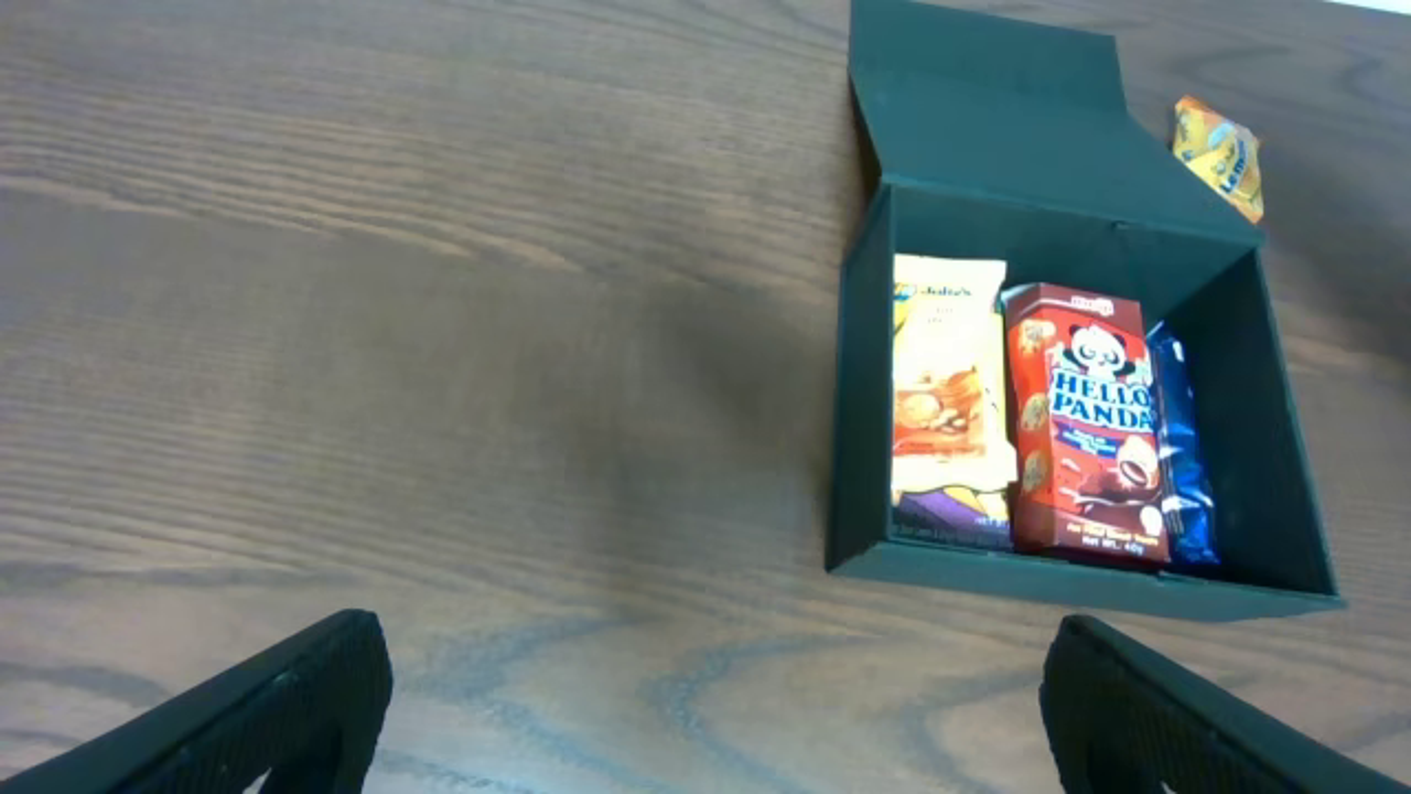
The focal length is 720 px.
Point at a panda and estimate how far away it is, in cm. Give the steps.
Pixel: (1094, 353)
Opposite edges: (1072, 342), (1135, 368)
Apparent size = sqrt((1135 - 1072)^2 + (368 - 342)^2) = 68 px
True size ≈ 3.5 cm
Distance = focal length * true size / apparent size = 720 * 3.5 / 68 = 37.1 cm
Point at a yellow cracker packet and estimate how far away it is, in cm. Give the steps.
Pixel: (1218, 146)
Opposite edges: (1175, 112), (1260, 185)
Apparent size = sqrt((1260 - 1175)^2 + (185 - 112)^2) = 112 px
True size ≈ 7.3 cm
Distance = focal length * true size / apparent size = 720 * 7.3 / 112 = 46.9 cm
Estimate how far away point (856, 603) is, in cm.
34.9
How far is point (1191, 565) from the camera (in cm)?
35.4
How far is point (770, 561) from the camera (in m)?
0.353
